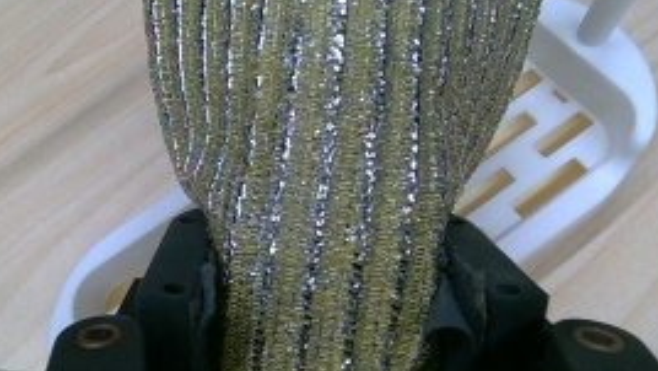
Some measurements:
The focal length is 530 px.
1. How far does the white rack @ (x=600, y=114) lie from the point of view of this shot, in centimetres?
14.8 centimetres
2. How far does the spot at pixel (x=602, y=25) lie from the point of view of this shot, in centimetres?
13.7 centimetres
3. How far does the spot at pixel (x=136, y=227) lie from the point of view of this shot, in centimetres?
13.4 centimetres
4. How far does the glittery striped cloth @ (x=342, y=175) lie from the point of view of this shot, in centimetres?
7.7 centimetres
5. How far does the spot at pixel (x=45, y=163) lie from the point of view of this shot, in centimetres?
17.2 centimetres
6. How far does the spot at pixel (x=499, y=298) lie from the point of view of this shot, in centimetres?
7.5 centimetres
